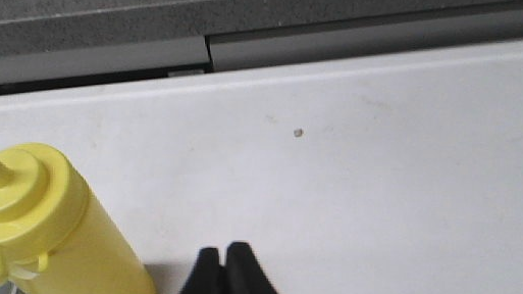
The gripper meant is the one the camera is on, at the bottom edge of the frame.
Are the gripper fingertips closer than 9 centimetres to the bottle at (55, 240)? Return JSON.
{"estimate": false}

